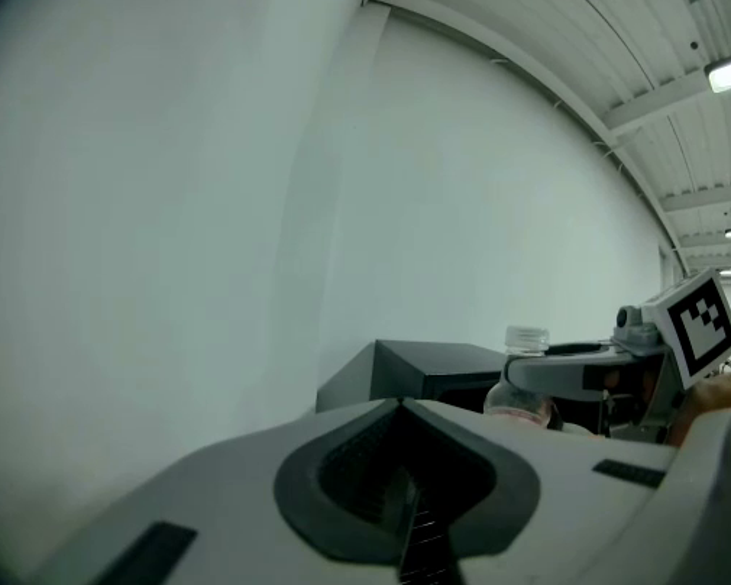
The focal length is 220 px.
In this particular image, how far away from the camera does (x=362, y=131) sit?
67.8 cm

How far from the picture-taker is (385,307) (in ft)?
2.296

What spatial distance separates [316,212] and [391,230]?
0.247 meters

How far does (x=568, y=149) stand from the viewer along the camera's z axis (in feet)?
3.033

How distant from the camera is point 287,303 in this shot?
582 millimetres

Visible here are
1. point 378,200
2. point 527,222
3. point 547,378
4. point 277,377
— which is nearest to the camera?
point 547,378

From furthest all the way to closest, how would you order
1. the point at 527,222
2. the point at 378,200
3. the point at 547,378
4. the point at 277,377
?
the point at 527,222
the point at 378,200
the point at 277,377
the point at 547,378

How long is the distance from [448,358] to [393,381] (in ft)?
0.476

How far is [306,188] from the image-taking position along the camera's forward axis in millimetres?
600

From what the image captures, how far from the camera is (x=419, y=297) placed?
0.721 metres

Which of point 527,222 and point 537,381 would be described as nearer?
point 537,381

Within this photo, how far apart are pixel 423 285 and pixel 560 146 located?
1383mm

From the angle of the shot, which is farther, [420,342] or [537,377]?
[420,342]

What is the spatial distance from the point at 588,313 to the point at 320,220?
1.544 m

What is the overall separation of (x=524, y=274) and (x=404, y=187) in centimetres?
64.5

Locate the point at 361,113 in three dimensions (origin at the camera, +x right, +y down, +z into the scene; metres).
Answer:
(-0.034, -0.653, 0.675)

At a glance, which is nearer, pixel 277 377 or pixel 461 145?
pixel 277 377

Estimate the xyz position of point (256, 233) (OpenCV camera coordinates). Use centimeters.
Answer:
(-25.2, -13.4, 48.1)

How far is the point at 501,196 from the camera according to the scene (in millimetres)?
794

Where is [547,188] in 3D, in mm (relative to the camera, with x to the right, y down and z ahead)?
(949, -564, 860)

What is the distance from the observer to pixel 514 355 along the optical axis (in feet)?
0.519

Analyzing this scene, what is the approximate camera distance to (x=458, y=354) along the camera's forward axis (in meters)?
0.547

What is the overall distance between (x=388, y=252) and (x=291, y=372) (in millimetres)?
466
